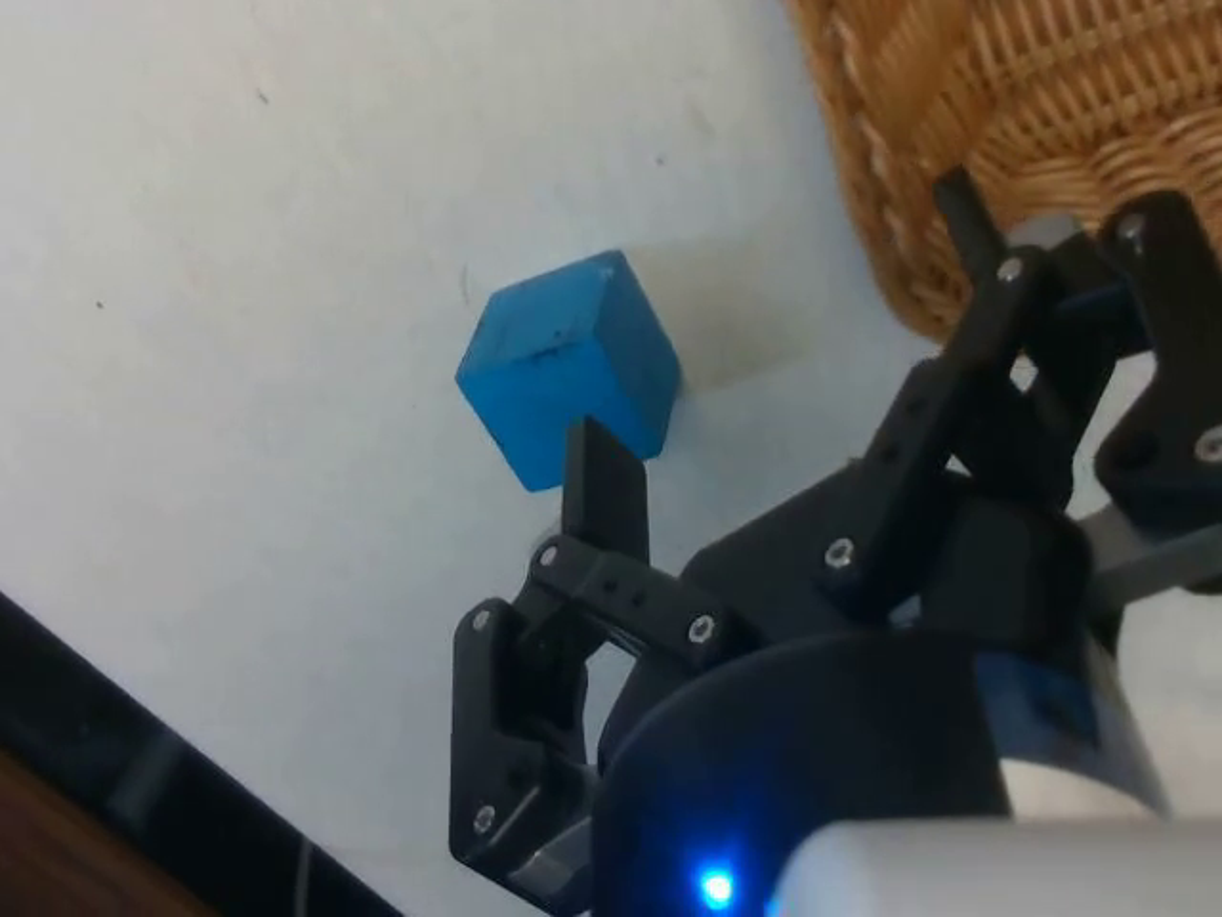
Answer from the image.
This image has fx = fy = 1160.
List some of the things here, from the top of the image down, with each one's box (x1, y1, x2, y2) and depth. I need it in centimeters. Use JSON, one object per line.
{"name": "brown wicker basket", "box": [789, 0, 1222, 338], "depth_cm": 30.6}
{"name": "blue cube", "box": [456, 250, 680, 491], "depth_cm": 33.9}

